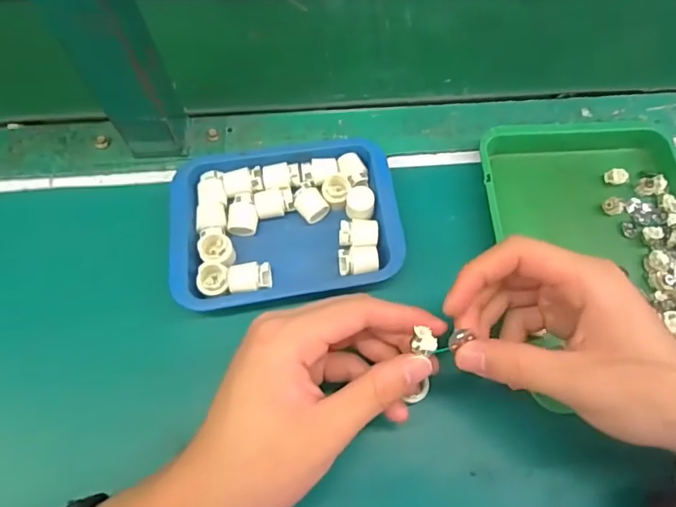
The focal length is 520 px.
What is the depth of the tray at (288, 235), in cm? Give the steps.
Opposite edges: (168, 240), (398, 206)
True span ≈ 17.1 cm
Span in pixels = √((398 - 168)² + (240 - 206)²) = 232 px
Distance = focal length × true span / span in pixels = 520 × 17.1 / 232 = 38.3 cm
